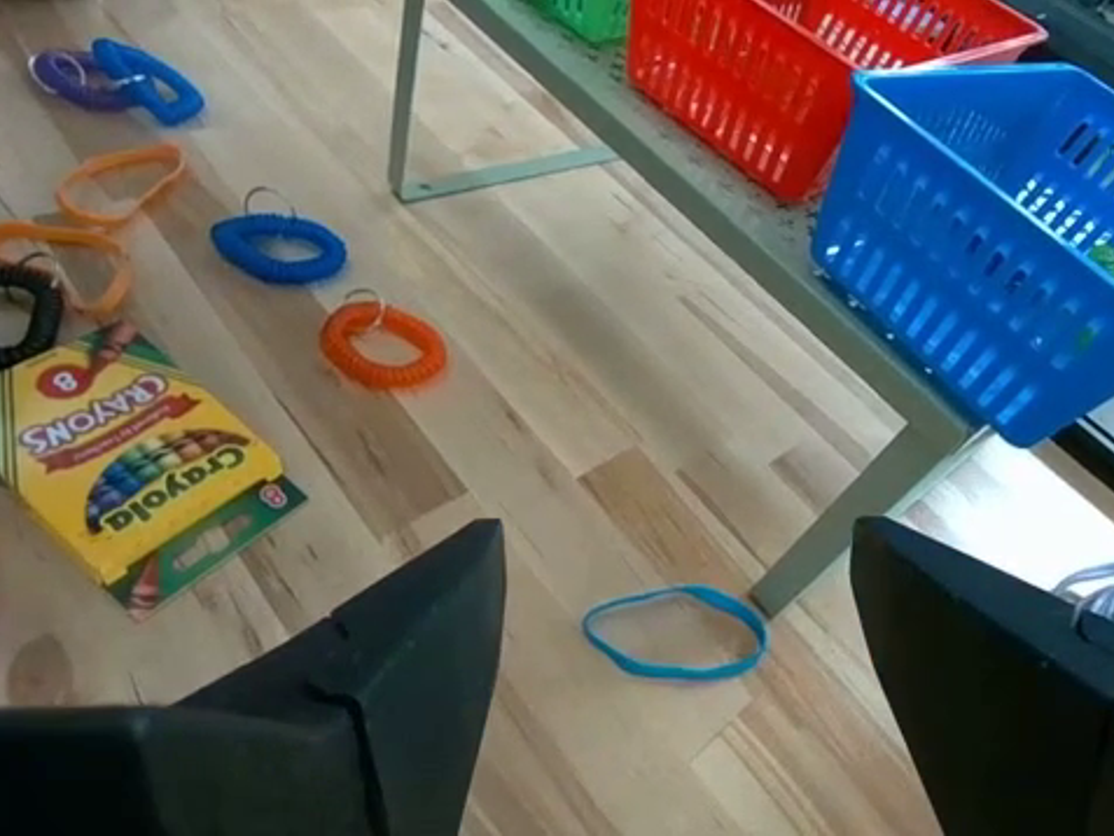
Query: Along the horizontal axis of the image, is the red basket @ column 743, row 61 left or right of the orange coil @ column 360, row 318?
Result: right
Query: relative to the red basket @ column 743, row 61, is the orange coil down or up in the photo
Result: down
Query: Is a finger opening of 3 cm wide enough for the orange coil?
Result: nope
